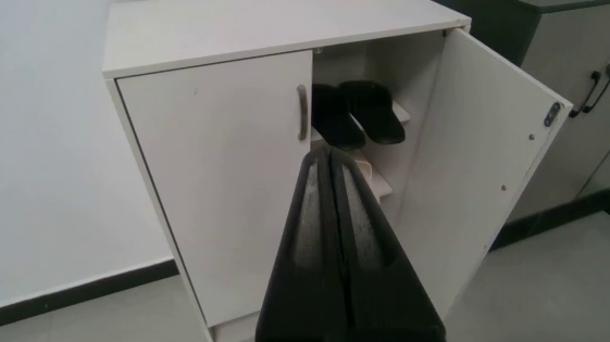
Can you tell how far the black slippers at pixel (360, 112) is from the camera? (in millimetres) About 817 mm
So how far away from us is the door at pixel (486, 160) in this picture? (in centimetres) About 62.6 cm
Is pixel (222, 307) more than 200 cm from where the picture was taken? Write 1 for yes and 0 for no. 0
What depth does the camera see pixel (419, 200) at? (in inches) About 34.3 in
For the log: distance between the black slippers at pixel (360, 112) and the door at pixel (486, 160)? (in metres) About 0.293 m
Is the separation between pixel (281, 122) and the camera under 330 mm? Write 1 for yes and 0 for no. 0
